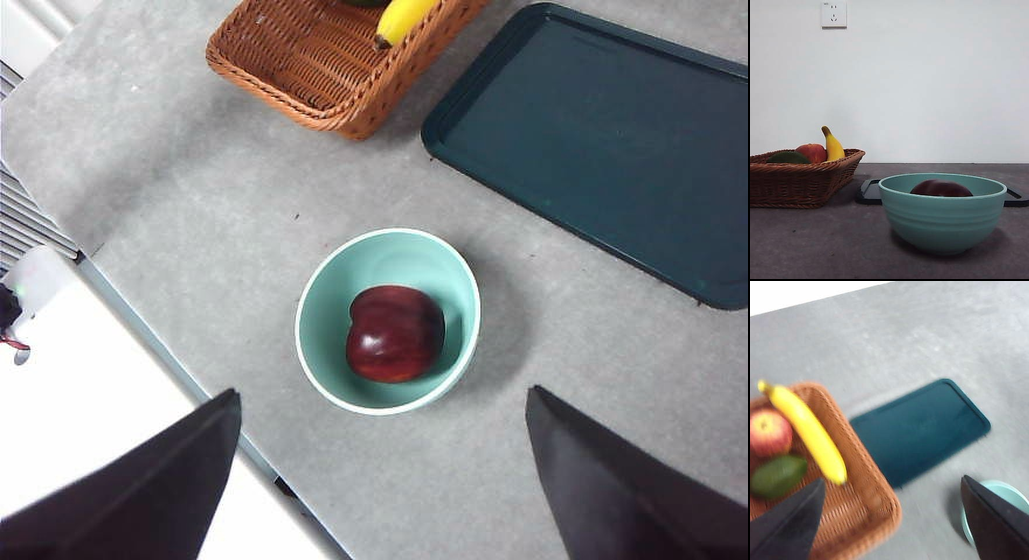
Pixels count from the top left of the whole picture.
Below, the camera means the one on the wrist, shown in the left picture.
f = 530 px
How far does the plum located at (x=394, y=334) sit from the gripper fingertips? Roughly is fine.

8 in

